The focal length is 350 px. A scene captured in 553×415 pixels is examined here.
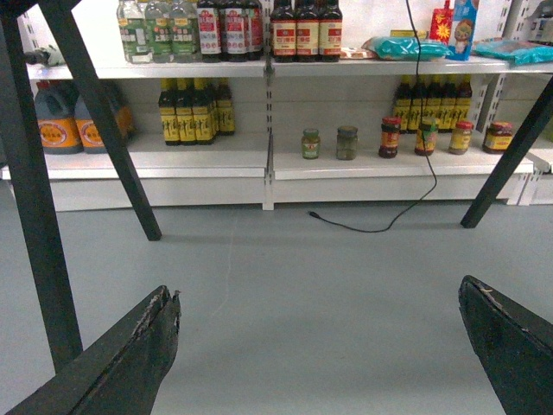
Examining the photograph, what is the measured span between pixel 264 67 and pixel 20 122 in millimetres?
763

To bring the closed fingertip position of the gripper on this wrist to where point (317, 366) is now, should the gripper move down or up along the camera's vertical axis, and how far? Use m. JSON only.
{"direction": "down", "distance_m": 0.300}

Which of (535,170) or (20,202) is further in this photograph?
(535,170)

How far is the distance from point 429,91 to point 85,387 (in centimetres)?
158.9

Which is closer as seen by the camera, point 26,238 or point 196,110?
point 26,238

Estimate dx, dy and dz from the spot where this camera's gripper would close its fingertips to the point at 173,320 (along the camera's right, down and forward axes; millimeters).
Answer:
(-45, 13, 15)

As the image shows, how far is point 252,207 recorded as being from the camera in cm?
130.6

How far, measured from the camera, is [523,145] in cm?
92.9

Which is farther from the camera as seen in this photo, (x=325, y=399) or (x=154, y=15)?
(x=154, y=15)

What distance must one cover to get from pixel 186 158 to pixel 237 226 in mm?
320

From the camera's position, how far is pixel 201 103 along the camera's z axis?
1299 mm

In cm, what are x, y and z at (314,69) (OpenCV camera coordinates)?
(10.1, -44.3, 106.6)

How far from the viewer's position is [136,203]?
1002 mm

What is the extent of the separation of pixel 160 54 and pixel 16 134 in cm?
78.3

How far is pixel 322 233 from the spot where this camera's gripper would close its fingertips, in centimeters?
107.0

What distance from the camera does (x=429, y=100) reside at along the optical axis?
1.418 meters

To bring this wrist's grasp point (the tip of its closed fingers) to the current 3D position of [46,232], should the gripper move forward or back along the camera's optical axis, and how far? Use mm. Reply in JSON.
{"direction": "forward", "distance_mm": 421}

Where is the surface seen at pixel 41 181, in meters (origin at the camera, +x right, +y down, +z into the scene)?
(-0.344, -0.045, 0.497)

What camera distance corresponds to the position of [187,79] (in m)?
1.287

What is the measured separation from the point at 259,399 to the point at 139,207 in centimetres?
63.2

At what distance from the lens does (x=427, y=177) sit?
1.216 meters

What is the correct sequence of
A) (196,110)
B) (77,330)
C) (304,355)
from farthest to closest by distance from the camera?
(196,110) → (304,355) → (77,330)

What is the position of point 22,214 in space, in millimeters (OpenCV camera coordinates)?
(-375, 2, 504)

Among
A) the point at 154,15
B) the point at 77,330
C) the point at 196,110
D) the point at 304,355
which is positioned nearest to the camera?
the point at 77,330

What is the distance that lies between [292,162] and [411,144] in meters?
0.506

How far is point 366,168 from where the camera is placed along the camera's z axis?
1.194m

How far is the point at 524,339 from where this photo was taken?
7.6cm
